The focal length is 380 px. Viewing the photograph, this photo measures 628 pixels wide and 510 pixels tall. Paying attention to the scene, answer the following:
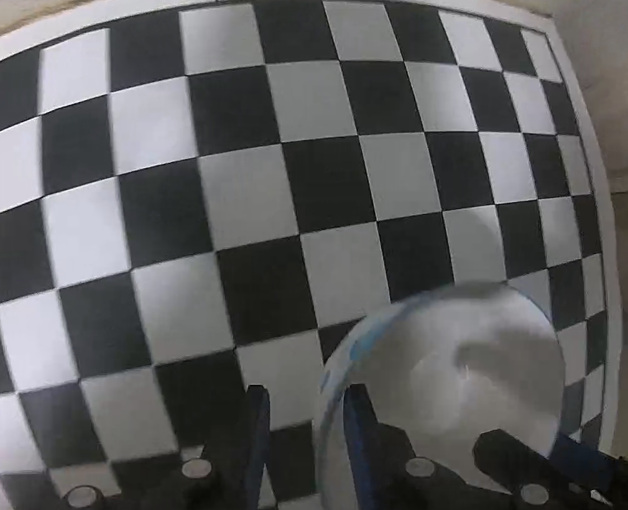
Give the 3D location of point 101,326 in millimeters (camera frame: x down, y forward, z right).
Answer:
(27, 133, -85)

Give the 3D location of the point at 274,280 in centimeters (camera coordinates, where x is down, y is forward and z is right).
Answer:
(1.0, 15.0, -1.6)

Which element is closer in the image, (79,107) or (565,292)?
(79,107)

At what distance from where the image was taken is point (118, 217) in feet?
0.443

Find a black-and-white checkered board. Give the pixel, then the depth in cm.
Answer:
(176, 184), 14.1 cm

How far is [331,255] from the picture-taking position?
0.155m

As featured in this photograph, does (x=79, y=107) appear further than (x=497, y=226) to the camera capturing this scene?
No

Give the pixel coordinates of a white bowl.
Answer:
[456, 370]

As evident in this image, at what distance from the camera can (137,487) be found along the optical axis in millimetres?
134

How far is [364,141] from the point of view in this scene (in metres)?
0.159

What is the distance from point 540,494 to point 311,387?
107 mm

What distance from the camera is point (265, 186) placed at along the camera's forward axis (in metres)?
0.149

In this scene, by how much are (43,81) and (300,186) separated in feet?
0.417

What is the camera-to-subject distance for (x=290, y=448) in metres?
0.151

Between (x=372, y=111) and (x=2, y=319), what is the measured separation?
0.185 m

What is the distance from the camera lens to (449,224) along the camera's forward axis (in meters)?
0.168

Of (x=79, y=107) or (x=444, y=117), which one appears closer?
(x=79, y=107)

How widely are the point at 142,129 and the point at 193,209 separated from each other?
41 millimetres

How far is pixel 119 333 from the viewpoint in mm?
134
